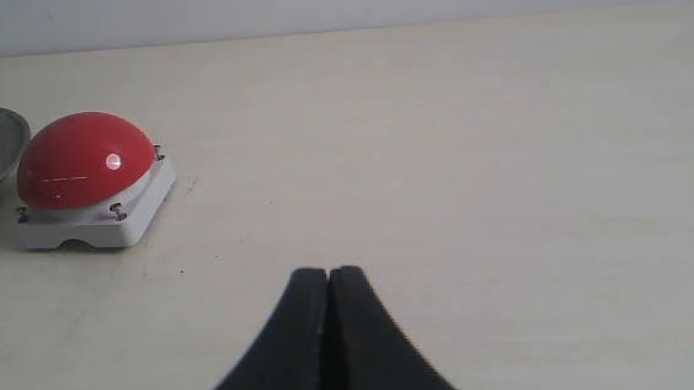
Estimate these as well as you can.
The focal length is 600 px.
- What lateral correction lines the TCP up with the red button?
- Left by 14.9 centimetres
- Distance the end effector must still advance to draw level with the red button?
- 26.5 centimetres
